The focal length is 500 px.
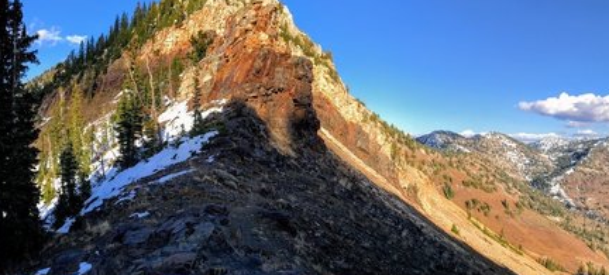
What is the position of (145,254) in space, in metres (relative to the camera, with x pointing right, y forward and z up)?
(-4.47, 13.61, -3.32)

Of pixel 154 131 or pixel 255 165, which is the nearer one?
pixel 255 165

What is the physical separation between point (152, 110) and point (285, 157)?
39022 millimetres

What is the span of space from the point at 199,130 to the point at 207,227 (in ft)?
89.8

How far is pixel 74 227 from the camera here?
23033 millimetres

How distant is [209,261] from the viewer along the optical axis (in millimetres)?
12503

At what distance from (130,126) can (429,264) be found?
40.6 metres

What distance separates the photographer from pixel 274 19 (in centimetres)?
7166

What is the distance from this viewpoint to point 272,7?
238ft

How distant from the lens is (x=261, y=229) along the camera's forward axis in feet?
59.5

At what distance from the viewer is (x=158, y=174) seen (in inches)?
1145

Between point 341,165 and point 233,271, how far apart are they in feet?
167

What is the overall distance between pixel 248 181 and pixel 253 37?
39954mm

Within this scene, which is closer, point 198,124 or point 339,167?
point 198,124

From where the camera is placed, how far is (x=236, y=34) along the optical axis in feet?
232

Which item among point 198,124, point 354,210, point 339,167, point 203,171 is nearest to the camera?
point 203,171

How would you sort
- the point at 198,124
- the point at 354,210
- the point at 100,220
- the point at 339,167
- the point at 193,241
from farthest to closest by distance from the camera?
the point at 339,167 → the point at 198,124 → the point at 354,210 → the point at 100,220 → the point at 193,241

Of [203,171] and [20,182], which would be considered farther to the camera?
[203,171]

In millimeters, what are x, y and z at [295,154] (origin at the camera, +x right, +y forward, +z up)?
(-993, 46007, -1551)

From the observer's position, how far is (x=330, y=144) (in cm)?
8032

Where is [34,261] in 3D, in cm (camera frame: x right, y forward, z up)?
(-1127, 1932, -521)

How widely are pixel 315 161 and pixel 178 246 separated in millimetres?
35098

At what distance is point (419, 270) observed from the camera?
21743 millimetres
